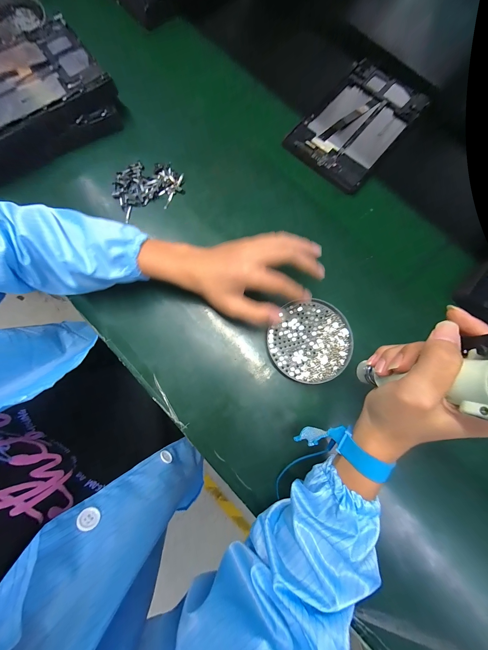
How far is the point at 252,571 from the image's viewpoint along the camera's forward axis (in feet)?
0.698

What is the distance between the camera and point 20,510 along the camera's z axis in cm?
17.7

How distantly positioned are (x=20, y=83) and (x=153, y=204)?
25.4 cm

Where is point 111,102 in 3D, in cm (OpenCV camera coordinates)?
(-21.1, -35.6, 35.1)

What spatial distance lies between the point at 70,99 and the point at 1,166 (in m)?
0.144

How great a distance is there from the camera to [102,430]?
0.353 meters

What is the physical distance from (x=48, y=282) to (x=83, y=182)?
0.222m

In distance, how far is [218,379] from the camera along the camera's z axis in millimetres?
305

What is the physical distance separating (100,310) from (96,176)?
0.252 meters

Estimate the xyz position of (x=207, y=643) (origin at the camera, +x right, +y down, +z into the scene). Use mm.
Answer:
(-29, 246, 169)

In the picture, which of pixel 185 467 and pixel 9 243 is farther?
pixel 185 467

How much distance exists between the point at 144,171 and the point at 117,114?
10.9cm

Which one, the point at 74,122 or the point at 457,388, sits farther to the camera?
the point at 74,122

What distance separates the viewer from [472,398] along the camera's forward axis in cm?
13.5

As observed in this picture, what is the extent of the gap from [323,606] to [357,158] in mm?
559

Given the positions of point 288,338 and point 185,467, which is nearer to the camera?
point 288,338

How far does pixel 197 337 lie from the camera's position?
31.7cm

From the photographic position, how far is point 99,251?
9.81 inches

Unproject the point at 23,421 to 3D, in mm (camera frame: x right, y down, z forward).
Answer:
(-244, 106, 243)

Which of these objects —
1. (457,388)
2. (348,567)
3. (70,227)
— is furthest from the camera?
(70,227)

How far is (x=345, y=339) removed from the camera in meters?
0.300

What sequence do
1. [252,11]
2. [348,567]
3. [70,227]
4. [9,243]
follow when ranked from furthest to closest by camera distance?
1. [252,11]
2. [70,227]
3. [9,243]
4. [348,567]

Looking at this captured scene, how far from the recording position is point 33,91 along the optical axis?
326 millimetres
